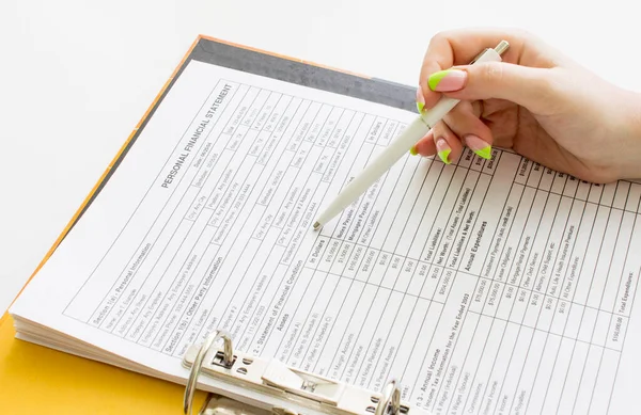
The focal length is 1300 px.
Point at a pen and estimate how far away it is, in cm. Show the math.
Pixel: (400, 145)
Opposite edges: (314, 228), (506, 43)
Span in pixels = √((506 − 314)² + (228 − 43)²) = 267 px
Physical span ≈ 13.3 cm
Depth = focal length × physical span ÷ span in pixels = 1300 × 13.3 ÷ 267 = 64.8 cm
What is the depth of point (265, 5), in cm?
81.4
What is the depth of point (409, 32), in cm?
79.3
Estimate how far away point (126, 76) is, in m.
0.78
